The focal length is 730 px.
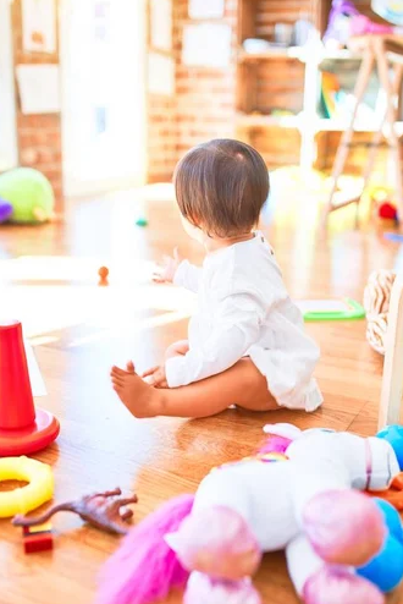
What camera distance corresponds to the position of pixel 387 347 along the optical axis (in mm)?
1046

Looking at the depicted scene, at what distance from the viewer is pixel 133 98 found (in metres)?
4.03

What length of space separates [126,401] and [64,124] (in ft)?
9.12

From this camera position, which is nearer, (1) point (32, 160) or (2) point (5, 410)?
(2) point (5, 410)

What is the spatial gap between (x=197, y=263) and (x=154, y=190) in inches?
74.2

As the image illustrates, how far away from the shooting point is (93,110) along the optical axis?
3854 mm

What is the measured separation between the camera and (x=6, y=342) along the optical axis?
0.95 metres

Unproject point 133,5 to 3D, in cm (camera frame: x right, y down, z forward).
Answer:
(-36, -156, 388)

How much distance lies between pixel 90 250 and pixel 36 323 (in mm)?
833

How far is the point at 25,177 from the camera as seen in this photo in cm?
287

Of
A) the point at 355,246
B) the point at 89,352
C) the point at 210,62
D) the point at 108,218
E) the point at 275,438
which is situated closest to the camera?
the point at 275,438

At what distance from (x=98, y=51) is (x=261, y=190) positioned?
120 inches

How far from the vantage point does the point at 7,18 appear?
3029 mm

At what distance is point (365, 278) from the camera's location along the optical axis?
78.8 inches

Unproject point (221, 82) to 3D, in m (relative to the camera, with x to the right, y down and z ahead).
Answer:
(0.12, -1.25, 4.18)

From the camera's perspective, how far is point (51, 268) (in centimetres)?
206

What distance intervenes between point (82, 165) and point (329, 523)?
131 inches

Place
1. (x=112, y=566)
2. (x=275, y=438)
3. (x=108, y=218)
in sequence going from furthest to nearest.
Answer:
(x=108, y=218)
(x=275, y=438)
(x=112, y=566)

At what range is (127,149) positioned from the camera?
4091 millimetres

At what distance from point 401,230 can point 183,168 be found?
1919mm

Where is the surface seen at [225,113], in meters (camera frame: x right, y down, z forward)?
(0.14, -1.08, 4.20)

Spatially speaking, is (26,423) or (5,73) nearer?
(26,423)

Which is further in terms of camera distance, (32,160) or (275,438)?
(32,160)
